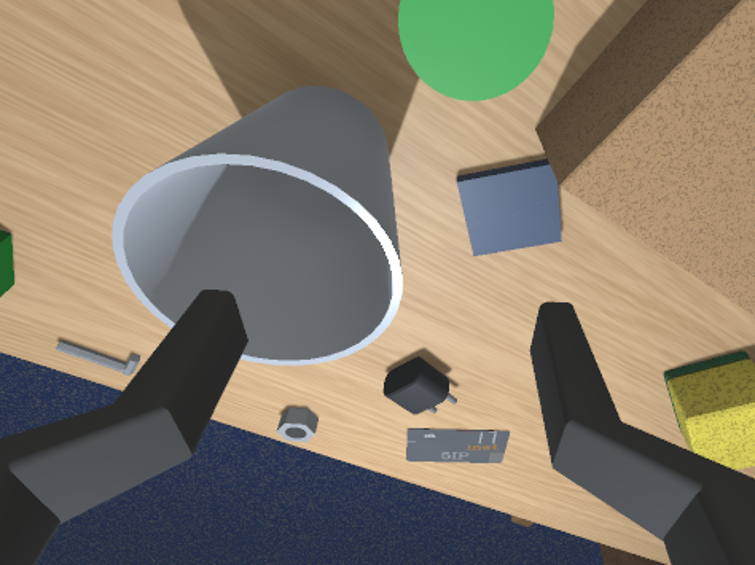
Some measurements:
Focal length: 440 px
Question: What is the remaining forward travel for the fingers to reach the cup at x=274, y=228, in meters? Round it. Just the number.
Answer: 0.10

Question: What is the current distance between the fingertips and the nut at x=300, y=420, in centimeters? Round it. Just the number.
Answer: 29

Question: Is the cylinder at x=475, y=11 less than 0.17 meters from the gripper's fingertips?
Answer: Yes

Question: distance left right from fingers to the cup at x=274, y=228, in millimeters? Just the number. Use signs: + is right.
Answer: -67

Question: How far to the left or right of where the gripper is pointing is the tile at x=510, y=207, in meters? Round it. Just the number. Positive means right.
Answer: +0.04

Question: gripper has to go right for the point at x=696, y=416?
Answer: Yes

